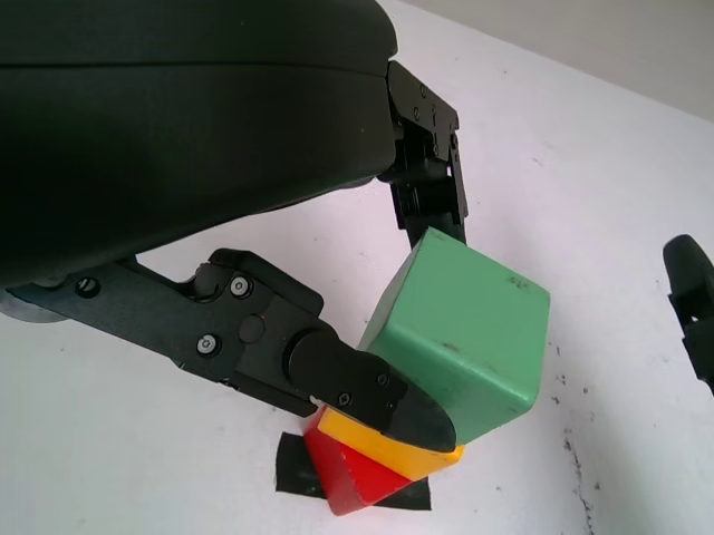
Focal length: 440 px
Report the depth value at the spot at [27, 427]. (in millimeters) Format: JSON

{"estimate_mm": 196}

How far is the spot at [638, 28] from me, looking through this camera in millimeters? Format: JSON

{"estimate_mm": 498}

Distance from the spot at [478, 516] to the spot at [681, 71] in millimeters? Format: JSON

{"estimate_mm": 587}

Give me the range from the camera to the spot at [100, 348]. (in millimeters) Format: JSON

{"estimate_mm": 223}

